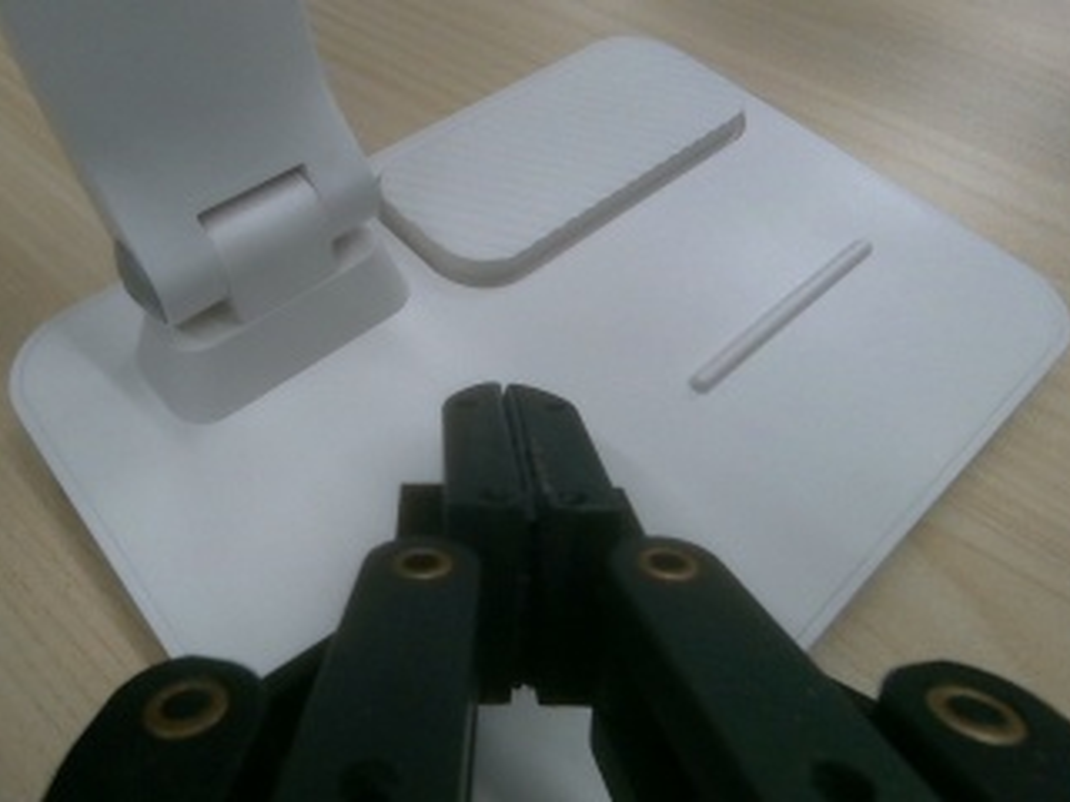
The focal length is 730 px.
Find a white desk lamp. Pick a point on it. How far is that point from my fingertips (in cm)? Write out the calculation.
Where the fingertips would meet: pixel (494, 443), depth ≈ 11.2 cm
White desk lamp: pixel (660, 262), depth ≈ 14.2 cm
Forward = object depth − fingertip depth = 14.2 − 11.2 = 3.0 cm
Right of the fingertips ≈ 3.5 cm
Down from the fingertips ≈ -3.4 cm
Total distance = √(forward² + right² + down²) = √(3.0² + 3.5² + (-3.4)²) = 5.7 cm
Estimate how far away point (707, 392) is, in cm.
12.7
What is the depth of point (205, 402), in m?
0.116
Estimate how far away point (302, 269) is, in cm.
11.5
